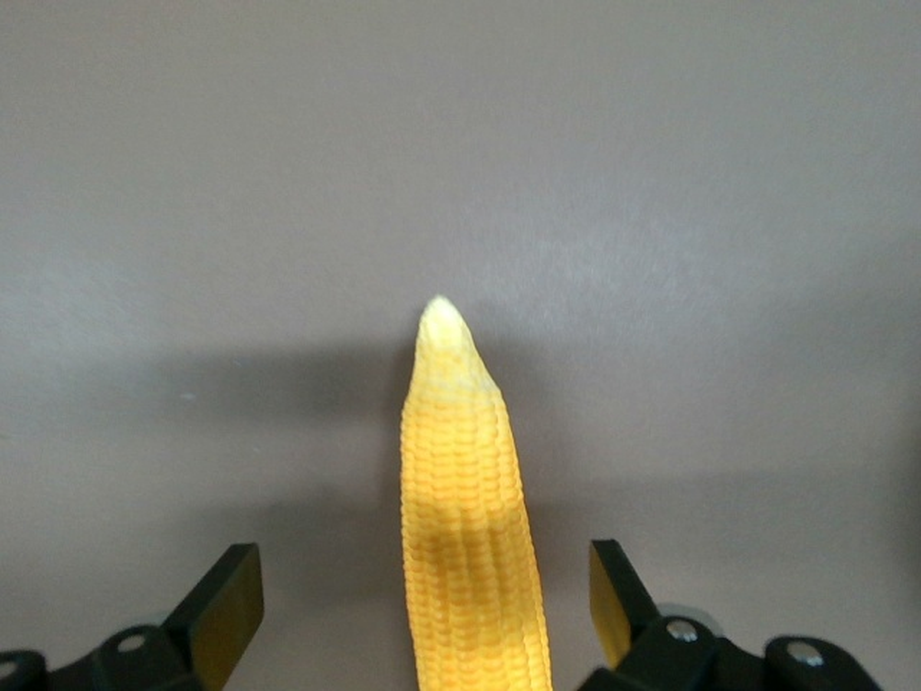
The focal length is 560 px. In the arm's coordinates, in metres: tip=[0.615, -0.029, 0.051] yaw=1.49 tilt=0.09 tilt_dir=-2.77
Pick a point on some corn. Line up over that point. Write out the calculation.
Corn: pixel (468, 534)
Going straight down, the gripper lands at: (431, 533)
Gap right in the picture ≈ 0.012 m
Gap up in the picture ≈ 0.000 m
Picture right, in the arm's axes = (cos(yaw), sin(yaw)) = (cos(1.49), sin(1.49)) = (0.081, 0.997)
Picture up, in the arm's axes = (-sin(yaw), cos(yaw)) = (-0.997, 0.081)
Move = gap right × picture right + gap up × picture up = 0.012 × (0.081, 0.997) + 0.000 × (-0.997, 0.081) = (0.001, 0.012) m
Target = tip + move = (0.615, -0.029) + (0.001, 0.012) = (0.616, -0.017) m
Distance to move = √(0.001² + 0.012²) = 0.012 m
Lined up before moving (within 0.02 m)? 0.012 < 0.02, so yes
